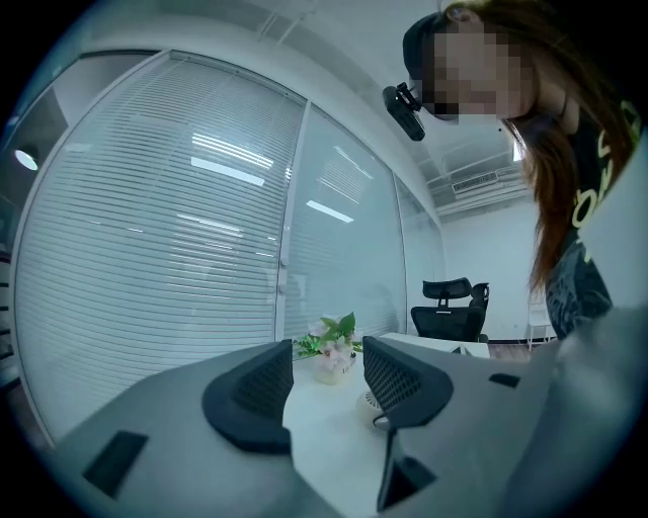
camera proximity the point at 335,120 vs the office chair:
The office chair.
